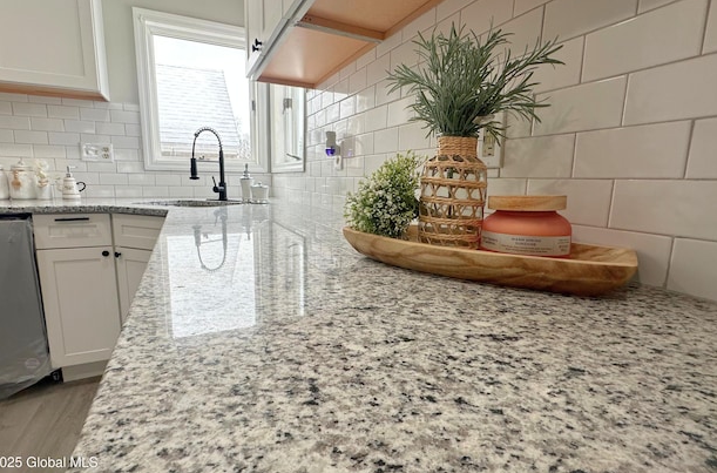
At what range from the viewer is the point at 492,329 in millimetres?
396

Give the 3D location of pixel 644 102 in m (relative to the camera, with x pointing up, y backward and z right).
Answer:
(0.22, -0.56, 0.47)

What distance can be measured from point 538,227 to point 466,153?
0.59 feet

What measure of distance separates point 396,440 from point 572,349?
0.78 ft

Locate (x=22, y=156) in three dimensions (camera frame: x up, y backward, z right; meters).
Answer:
(0.49, -2.07, -2.08)

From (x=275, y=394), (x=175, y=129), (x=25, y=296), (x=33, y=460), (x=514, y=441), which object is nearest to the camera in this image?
(x=514, y=441)

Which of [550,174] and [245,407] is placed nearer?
[245,407]

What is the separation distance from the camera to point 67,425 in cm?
153

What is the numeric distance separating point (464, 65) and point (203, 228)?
89cm

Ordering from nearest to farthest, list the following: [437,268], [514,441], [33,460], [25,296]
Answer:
[514,441] < [437,268] < [33,460] < [25,296]

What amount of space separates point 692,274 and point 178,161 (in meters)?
2.75

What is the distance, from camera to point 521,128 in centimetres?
74

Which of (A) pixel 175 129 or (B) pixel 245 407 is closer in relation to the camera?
(B) pixel 245 407

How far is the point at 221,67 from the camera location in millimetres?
2571

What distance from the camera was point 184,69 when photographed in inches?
96.2

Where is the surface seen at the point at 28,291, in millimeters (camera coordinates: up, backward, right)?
(-273, -1645, -1629)

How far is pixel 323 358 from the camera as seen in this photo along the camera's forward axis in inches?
12.6

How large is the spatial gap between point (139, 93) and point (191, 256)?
7.21 feet

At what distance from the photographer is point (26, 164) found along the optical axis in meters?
2.02

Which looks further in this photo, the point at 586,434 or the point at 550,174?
the point at 550,174

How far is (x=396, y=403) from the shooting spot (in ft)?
0.84

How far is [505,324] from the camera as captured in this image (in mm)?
409

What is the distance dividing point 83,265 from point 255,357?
6.43 feet
